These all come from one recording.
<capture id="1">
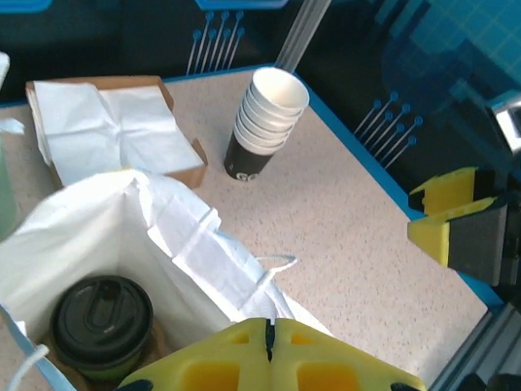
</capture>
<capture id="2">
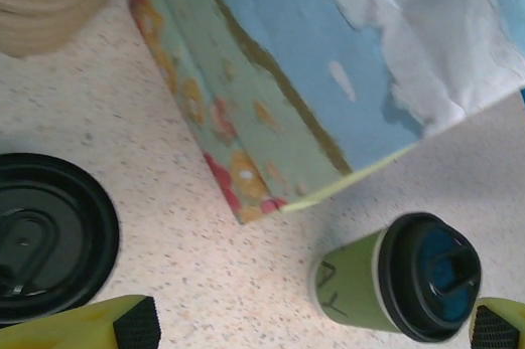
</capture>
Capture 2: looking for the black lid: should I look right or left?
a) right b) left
a)
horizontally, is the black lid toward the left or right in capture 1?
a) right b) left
b)
